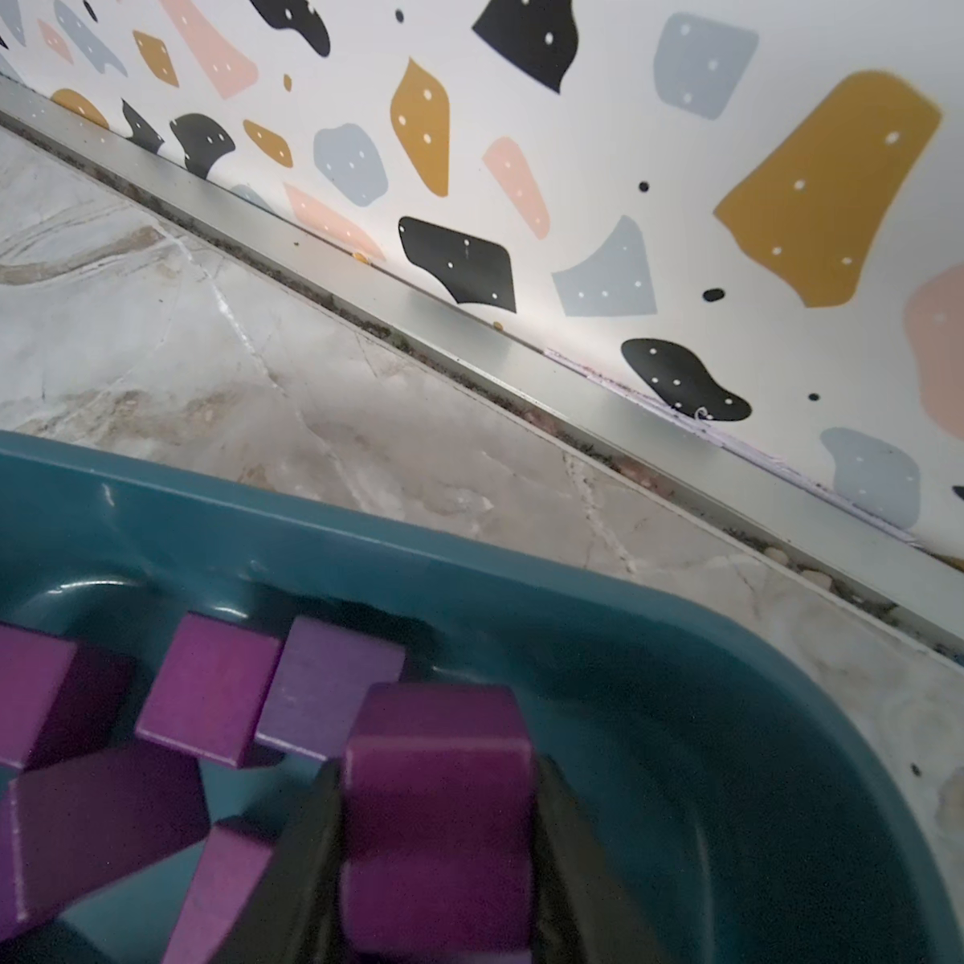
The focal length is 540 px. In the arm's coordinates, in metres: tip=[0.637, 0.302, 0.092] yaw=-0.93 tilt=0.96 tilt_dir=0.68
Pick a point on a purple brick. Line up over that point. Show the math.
Purple brick: at (430, 734)
Going straight down, the gripper lands at: (442, 786)
Offset right in the picture ≈ -0.002 m
Offset up in the picture ≈ 0.006 m
Picture right, in the arm's axes = (cos(yaw), sin(yaw)) = (cos(-0.93), sin(-0.93)) = (0.598, -0.802)
Picture up, in the arm's axes = (-sin(yaw), cos(yaw)) = (0.802, 0.598)
Move = offset right × picture right + offset up × picture up = -0.002 × (0.598, -0.802) + 0.006 × (0.802, 0.598) = (0.004, 0.005) m
New position = tip + move = (0.637, 0.302) + (0.004, 0.005) = (0.641, 0.307) m
Distance to move = √(0.004² + 0.005²) = 0.006 m
Lined up before the move (within 0.02 m)? 0.006 < 0.02, so yes
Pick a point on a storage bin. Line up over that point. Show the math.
Storage bin: at (680, 694)
Going straight down, the gripper lands at: (442, 786)
Offset right in the picture ≈ 0.052 m
Offset up in the picture ≈ 0.018 m
Picture right, in the arm's axes = (cos(yaw), sin(yaw)) = (cos(-0.93), sin(-0.93)) = (0.598, -0.802)
Picture up, in the arm's axes = (-sin(yaw), cos(yaw)) = (0.802, 0.598)
Move = offset right × picture right + offset up × picture up = 0.052 × (0.598, -0.802) + 0.018 × (0.802, 0.598) = (0.046, -0.031) m
New position = tip + move = (0.637, 0.302) + (0.046, -0.031) = (0.683, 0.271) m
Distance to move = √(0.046² + (-0.031)²) = 0.055 m
Lined up before the move (within 0.02 m)? 0.055 ≥ 0.02, so no
